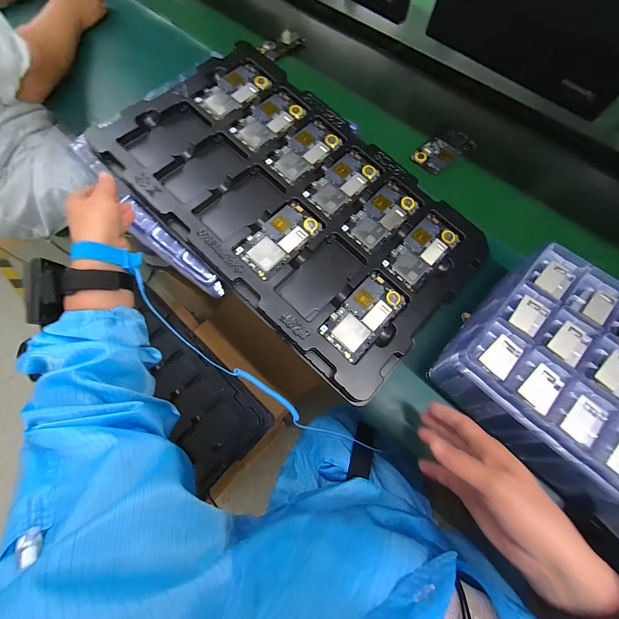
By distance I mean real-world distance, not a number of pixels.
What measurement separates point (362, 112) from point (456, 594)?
39.23 inches

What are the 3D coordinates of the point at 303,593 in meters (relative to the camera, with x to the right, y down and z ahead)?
(-0.004, 0.180, 0.177)

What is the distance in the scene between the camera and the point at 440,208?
18.10 inches

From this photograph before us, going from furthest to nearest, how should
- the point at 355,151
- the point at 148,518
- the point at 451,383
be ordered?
the point at 355,151
the point at 451,383
the point at 148,518

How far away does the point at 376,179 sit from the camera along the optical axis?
461 millimetres

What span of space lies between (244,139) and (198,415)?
0.582 metres

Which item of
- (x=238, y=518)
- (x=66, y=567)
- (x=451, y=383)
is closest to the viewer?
(x=66, y=567)

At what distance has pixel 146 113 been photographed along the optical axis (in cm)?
44.6

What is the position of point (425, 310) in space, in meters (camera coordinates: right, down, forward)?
(0.171, 0.002, 0.415)

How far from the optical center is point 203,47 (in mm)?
659

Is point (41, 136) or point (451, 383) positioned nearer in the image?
point (451, 383)

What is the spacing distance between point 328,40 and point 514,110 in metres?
0.510

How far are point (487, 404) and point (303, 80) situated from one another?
921 millimetres

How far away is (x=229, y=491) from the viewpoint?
979mm

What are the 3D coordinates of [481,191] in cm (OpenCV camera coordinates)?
(37.2, -25.5, 60.8)

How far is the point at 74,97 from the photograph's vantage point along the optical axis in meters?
0.628

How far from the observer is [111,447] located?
235 millimetres

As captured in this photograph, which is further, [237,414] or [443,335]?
[237,414]

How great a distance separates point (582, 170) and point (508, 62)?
10.90 inches

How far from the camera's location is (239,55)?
0.497 meters

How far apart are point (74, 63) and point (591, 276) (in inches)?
42.02

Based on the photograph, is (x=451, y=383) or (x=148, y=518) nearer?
(x=148, y=518)

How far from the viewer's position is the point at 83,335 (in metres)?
0.273
